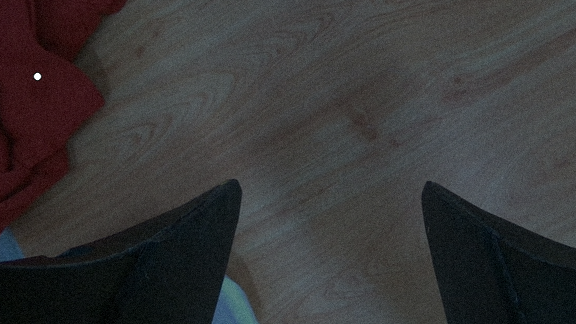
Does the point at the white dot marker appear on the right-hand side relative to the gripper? No.
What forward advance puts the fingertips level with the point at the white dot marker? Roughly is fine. 0.13 metres.
